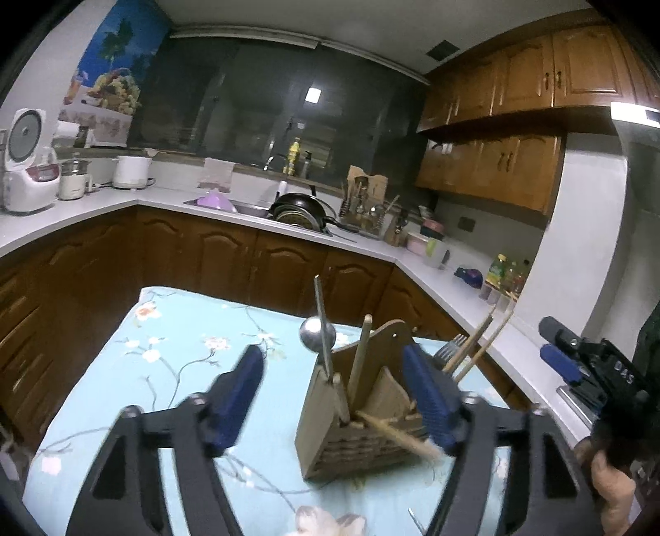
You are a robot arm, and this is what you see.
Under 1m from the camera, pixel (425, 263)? no
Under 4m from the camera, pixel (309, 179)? yes
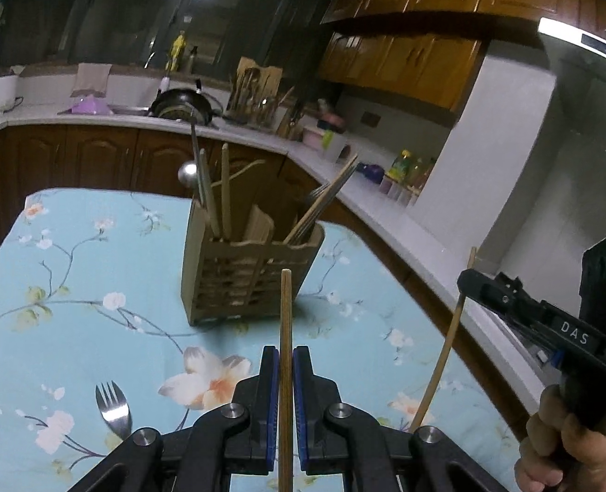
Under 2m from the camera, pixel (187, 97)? yes
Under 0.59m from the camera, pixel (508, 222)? no
